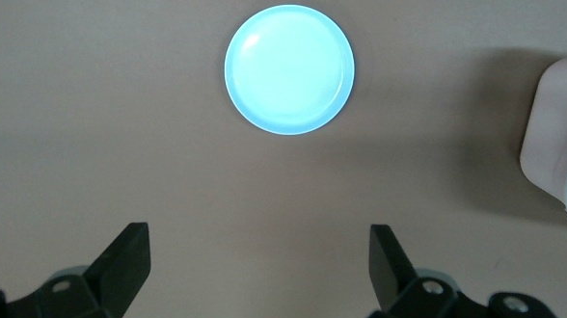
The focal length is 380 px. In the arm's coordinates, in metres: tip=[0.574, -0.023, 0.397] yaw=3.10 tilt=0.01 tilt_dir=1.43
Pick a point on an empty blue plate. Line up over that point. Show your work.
Empty blue plate: at (290, 67)
Going straight down, the gripper lands at: (276, 121)
Error right in the image: about 0.023 m
Error up in the image: about 0.078 m
Image right, in the arm's axes = (cos(yaw), sin(yaw)) = (cos(3.10), sin(3.10)) = (-0.999, 0.042)
Image up, in the arm's axes = (-sin(yaw), cos(yaw)) = (-0.042, -0.999)
Move = error right * image right + error up * image up = 0.023 * (-0.999, 0.042) + 0.078 * (-0.042, -0.999) = (-0.026, -0.077) m
New position = tip + move = (0.574, -0.023) + (-0.026, -0.077) = (0.548, -0.100) m
Distance to move = sqrt((-0.026)^2 + (-0.077)^2) = 0.081 m
Lined up before moving (within 0.02 m)? 0.081 >= 0.02, so no
